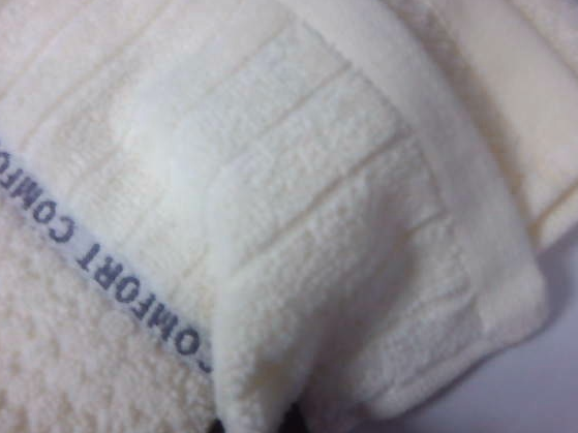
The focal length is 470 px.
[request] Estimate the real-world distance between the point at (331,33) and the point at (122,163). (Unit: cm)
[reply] 5.9
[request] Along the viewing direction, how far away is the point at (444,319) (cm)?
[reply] 9.9
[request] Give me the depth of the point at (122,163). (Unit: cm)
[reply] 11.8
